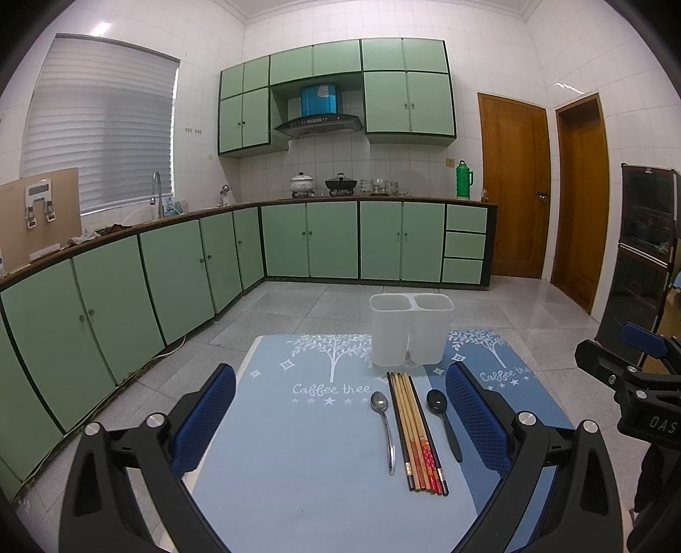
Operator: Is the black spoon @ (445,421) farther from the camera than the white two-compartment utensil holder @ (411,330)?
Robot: no
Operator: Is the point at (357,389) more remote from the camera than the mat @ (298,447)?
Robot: yes
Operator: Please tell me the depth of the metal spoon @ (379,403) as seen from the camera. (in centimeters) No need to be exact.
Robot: 38 cm
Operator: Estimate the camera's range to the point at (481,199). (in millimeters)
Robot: 1995 mm
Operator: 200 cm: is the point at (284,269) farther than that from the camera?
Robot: yes
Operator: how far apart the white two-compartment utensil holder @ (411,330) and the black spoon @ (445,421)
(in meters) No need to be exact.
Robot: 0.18 m
